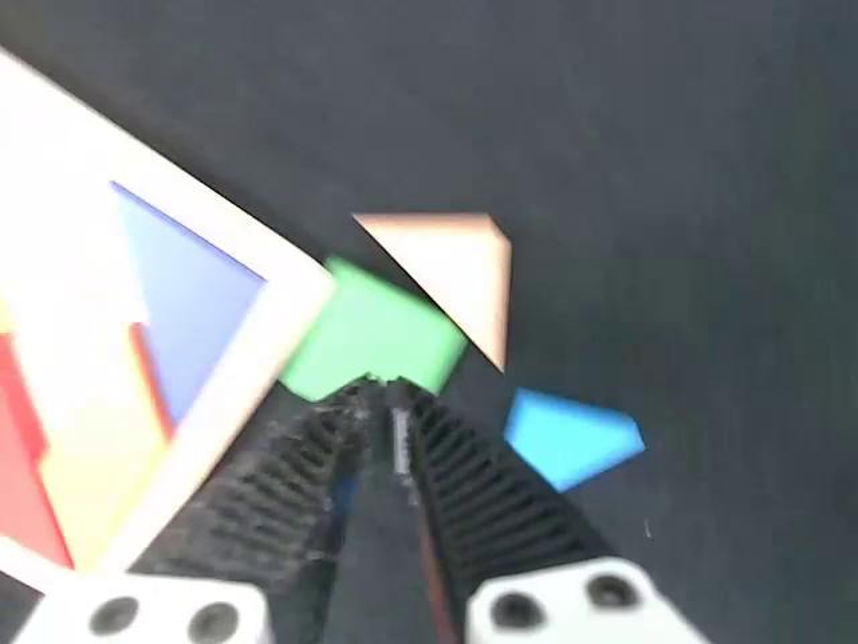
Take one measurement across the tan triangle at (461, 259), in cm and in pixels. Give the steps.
Real span ≈ 2.6 cm
Opposite edges: (427, 293), (497, 226)
Span in pixels = √((497 - 427)² + (293 - 226)²) = 97 px
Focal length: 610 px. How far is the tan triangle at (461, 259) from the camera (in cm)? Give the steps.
Distance = focal length × real span / span in pixels = 610 × 2.6 / 97 = 16.4 cm
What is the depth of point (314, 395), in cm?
16.3
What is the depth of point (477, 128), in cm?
15.5
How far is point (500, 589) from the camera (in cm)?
7.8
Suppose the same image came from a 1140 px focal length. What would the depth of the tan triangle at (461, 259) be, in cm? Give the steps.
Distance = focal length × real span / span in pixels = 1140 × 2.6 / 97 = 30.6 cm
